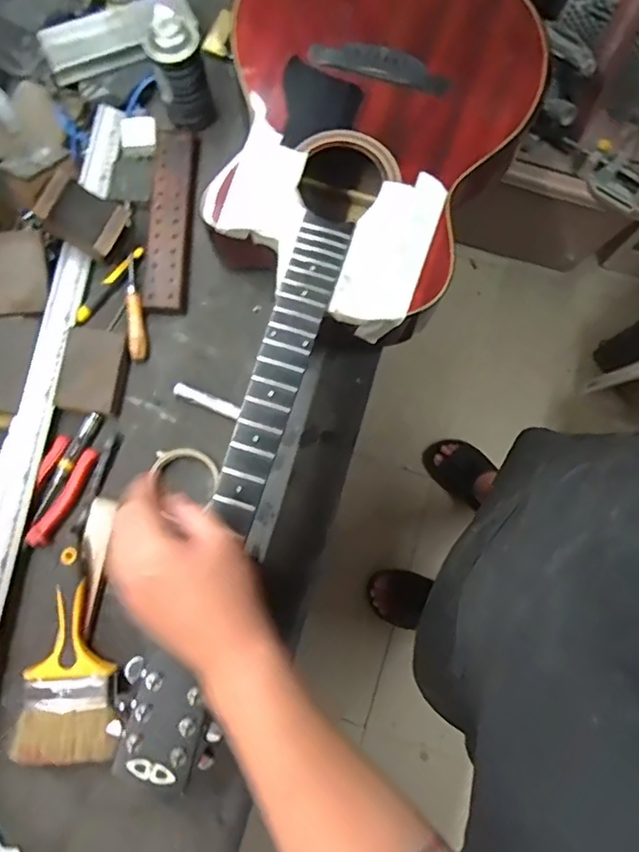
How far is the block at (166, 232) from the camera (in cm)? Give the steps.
Opposite edges: (177, 130), (163, 313)
Actual span across the line of sight ≈ 23.5 cm
Apparent span = √((177 - 163)² + (313 - 130)²) = 184 px
Focal length ≈ 590 px
Distance from the camera = focal length · actual span / apparent span = 590 · 23.5 / 184 = 75.4 cm
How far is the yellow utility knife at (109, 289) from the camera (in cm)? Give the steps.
Opposite edges: (142, 247), (75, 324)
Actual span across the line of sight ≈ 12.9 cm
Apparent span = √((142 - 75)² + (324 - 247)²) = 102 px
Distance from the camera = focal length · actual span / apparent span = 590 · 12.9 / 102 = 74.6 cm
